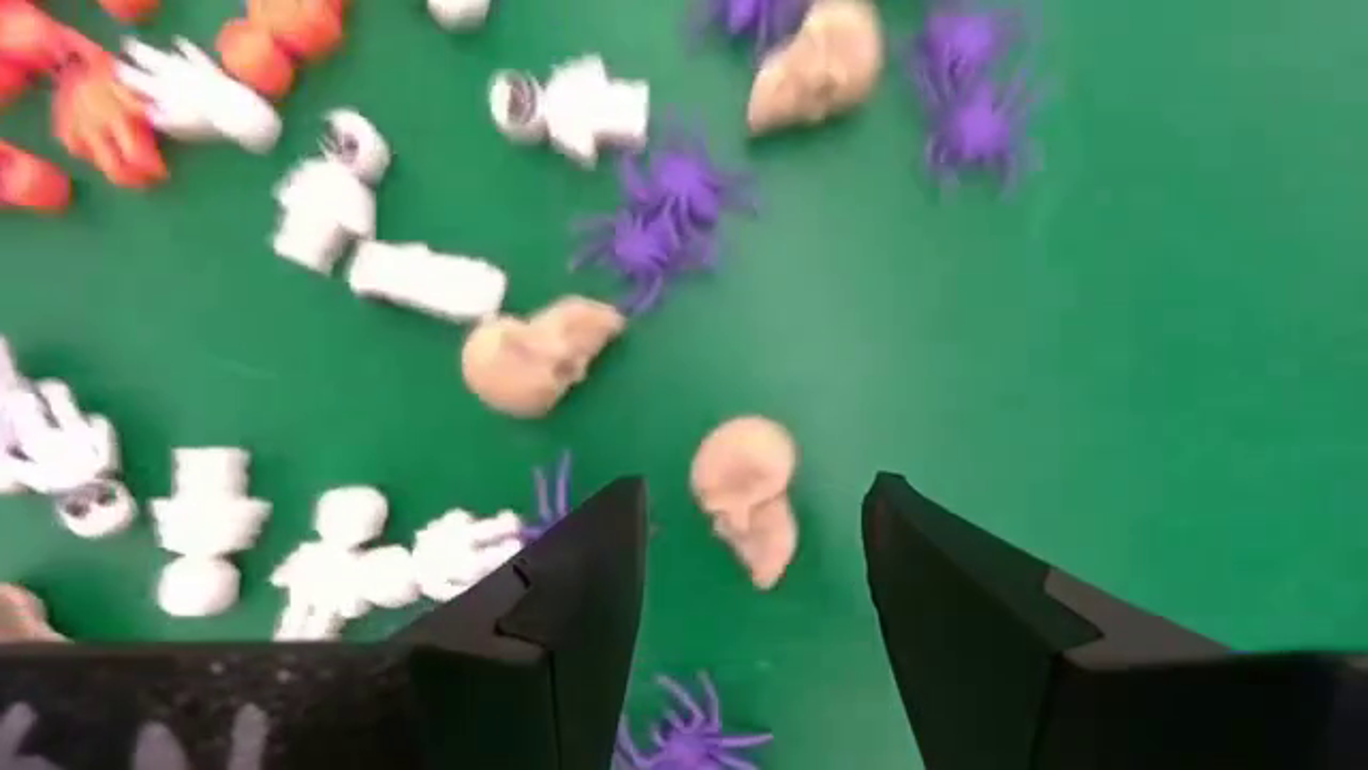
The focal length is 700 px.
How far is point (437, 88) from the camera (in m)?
0.180
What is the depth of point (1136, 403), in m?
0.164
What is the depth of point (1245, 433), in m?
0.162
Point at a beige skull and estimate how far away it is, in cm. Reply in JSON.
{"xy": [747, 490], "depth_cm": 15.0}
